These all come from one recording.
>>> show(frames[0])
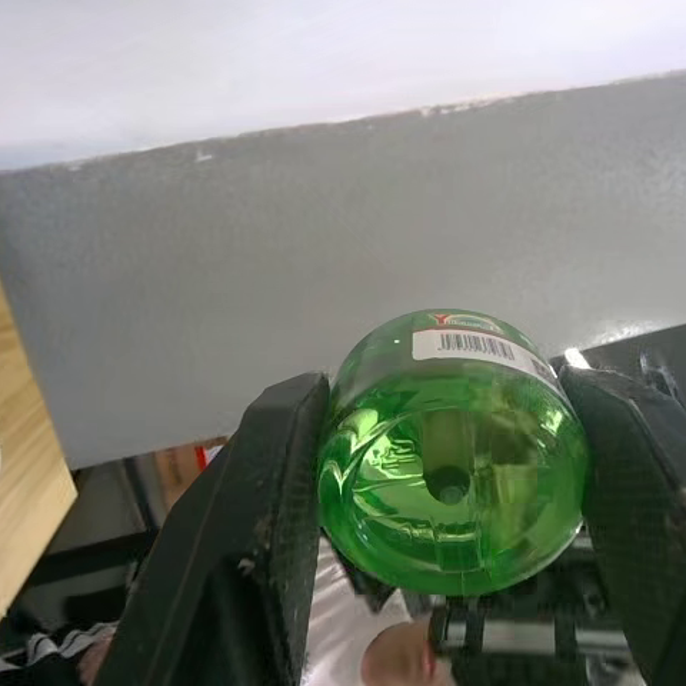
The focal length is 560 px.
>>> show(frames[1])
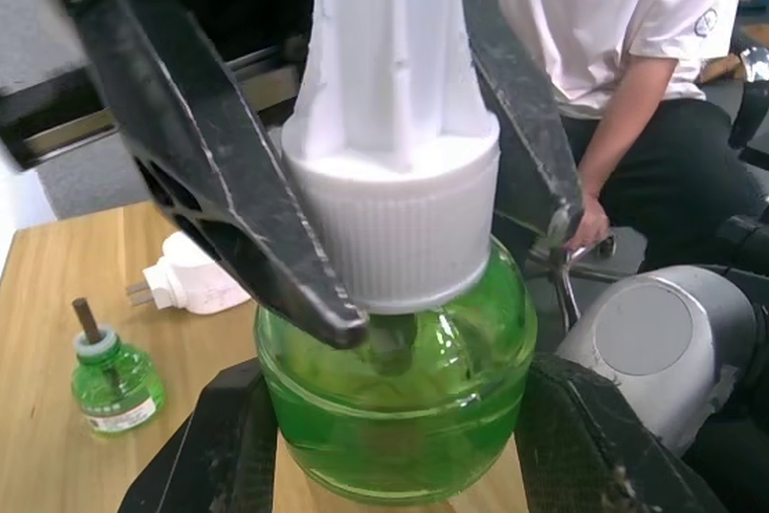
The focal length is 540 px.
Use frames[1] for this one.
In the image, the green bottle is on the left.
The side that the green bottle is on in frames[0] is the right.
